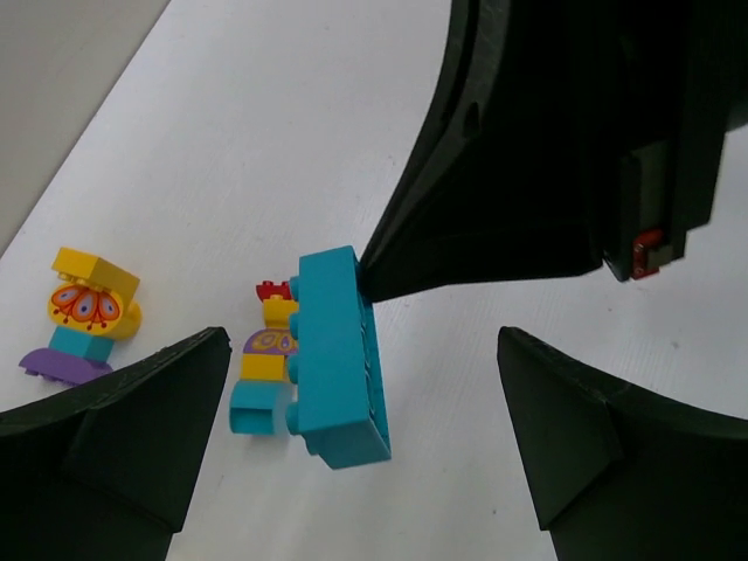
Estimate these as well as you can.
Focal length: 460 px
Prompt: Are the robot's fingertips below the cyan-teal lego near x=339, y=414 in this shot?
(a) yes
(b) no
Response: b

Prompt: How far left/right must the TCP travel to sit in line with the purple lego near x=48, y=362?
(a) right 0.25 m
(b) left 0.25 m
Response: b

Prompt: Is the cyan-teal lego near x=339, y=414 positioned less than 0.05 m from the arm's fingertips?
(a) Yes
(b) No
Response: a

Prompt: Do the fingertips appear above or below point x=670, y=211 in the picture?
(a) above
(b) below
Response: b

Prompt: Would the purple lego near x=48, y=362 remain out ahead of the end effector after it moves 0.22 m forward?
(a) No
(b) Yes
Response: a

